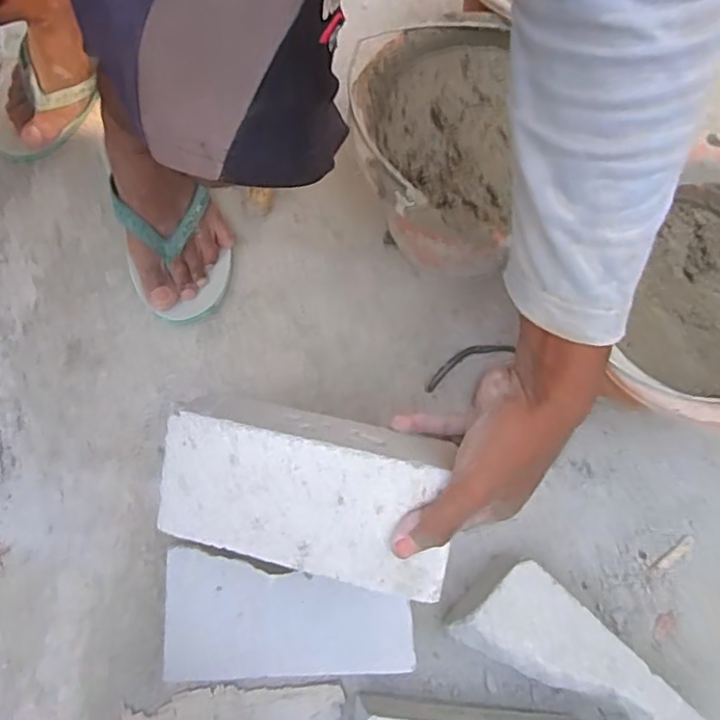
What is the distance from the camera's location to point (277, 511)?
15.76 inches

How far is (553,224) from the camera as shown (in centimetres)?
32.4

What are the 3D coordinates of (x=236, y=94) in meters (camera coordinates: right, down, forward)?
(-0.052, -0.111, 0.250)

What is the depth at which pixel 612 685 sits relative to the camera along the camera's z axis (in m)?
0.505

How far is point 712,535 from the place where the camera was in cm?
63.0

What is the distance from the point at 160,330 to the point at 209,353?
0.190ft

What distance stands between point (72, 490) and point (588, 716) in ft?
1.693

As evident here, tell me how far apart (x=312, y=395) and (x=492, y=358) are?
7.53 inches

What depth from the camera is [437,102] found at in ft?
1.945

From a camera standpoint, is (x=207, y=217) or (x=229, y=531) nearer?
(x=229, y=531)

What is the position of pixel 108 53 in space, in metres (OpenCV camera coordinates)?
(-0.107, -0.130, 0.248)

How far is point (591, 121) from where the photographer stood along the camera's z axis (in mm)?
298

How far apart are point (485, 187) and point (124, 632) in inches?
20.42

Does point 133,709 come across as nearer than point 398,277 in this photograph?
Yes

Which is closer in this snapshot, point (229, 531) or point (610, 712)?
point (229, 531)

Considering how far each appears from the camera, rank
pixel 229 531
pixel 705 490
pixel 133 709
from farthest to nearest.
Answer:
pixel 705 490 > pixel 133 709 > pixel 229 531

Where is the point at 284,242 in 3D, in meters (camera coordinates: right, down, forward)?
(-0.086, -0.132, 0.676)

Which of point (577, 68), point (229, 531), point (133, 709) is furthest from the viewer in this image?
point (133, 709)

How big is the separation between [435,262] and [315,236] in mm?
144

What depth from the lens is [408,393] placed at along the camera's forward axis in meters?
0.636

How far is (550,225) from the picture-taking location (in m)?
0.326

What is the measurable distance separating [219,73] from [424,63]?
418 millimetres

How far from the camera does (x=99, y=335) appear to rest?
60.9 centimetres
